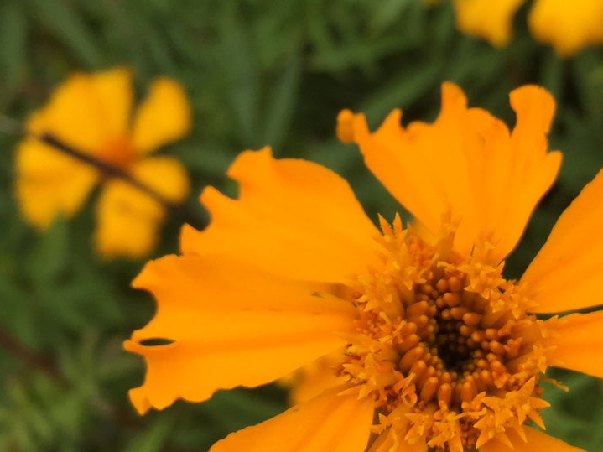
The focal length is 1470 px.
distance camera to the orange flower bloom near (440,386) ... 12 centimeters
